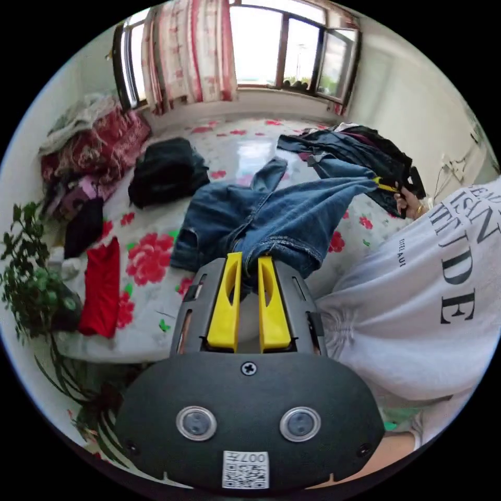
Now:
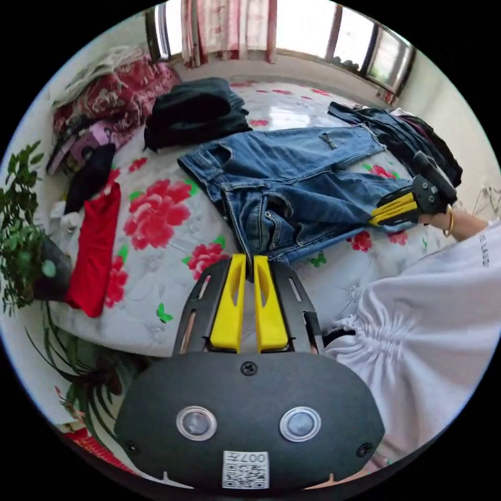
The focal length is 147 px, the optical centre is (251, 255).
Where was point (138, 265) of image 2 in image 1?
[142, 296]
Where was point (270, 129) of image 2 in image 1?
[228, 178]
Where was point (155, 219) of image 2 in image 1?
[150, 263]
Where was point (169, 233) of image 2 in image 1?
[163, 272]
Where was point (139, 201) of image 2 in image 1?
[135, 250]
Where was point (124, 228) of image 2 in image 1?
[126, 271]
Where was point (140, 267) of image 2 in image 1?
[143, 297]
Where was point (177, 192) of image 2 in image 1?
[164, 242]
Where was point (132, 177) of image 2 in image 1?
[125, 231]
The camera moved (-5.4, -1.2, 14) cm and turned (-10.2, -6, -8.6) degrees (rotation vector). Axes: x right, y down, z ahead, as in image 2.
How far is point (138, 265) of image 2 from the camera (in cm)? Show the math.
Match in image 1: (142, 296)
Lens distortion: too large to triangulate
Estimated depth ≈ 24.4 cm
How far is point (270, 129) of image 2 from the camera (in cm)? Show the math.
Match in image 1: (228, 178)
Lens distortion: too large to triangulate
Estimated depth ≈ 38.8 cm
